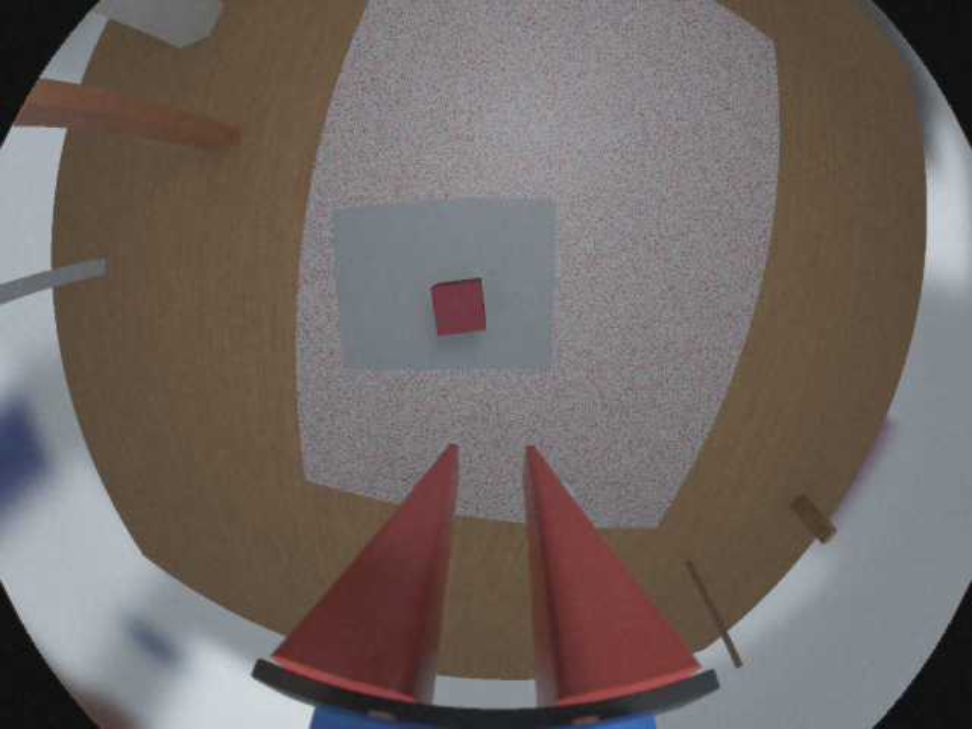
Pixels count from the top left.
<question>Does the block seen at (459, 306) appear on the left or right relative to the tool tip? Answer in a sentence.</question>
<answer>The block seen at (459, 306) is positioned to the gripper's left.</answer>
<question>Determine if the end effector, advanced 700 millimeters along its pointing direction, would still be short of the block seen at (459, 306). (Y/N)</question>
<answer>N</answer>
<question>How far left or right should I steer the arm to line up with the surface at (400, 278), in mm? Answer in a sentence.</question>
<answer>Measured left/right from the fingertips, the surface at (400, 278) sits 135 millimeters to the left.</answer>
